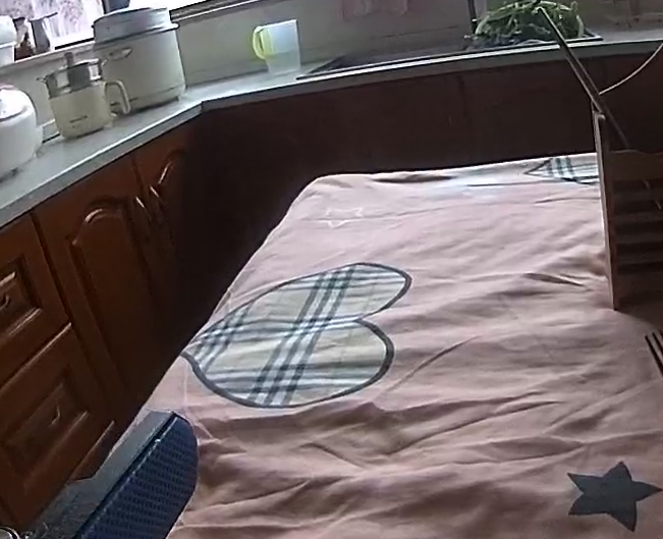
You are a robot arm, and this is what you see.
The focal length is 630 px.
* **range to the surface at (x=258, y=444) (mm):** 364
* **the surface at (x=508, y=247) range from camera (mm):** 542
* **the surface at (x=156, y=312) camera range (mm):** 1451
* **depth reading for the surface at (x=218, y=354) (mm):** 480
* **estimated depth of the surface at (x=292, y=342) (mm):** 466
